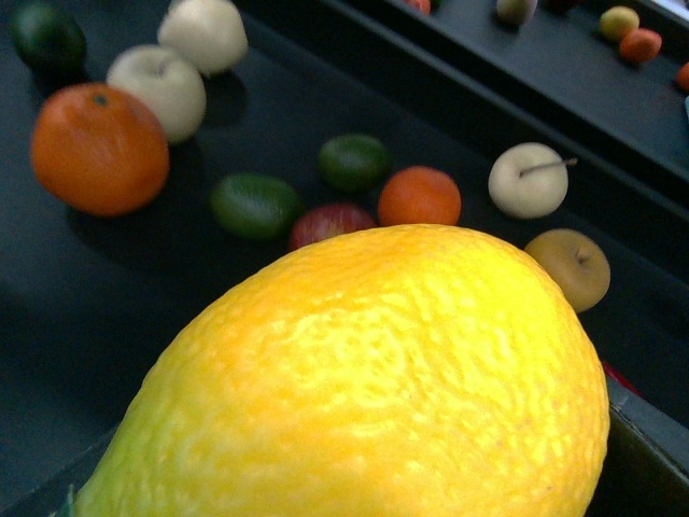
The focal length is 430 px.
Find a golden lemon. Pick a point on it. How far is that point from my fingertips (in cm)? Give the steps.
Where the fingertips would meet: pixel (378, 360), depth ≈ 10.0 cm
Golden lemon: pixel (398, 371), depth ≈ 5.8 cm
Ahead = object depth − fingertip depth = 5.8 − 10.0 = -4.2 cm
Right of the fingertips ≈ -0.1 cm
Down from the fingertips ≈ -0.8 cm
Total distance = √(ahead² + right² + down²) = √((-4.2)² + (-0.1)² + (-0.8)²) = 4.3 cm
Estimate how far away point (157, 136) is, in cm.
32.5
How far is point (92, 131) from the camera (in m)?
0.289
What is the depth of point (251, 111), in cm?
47.1
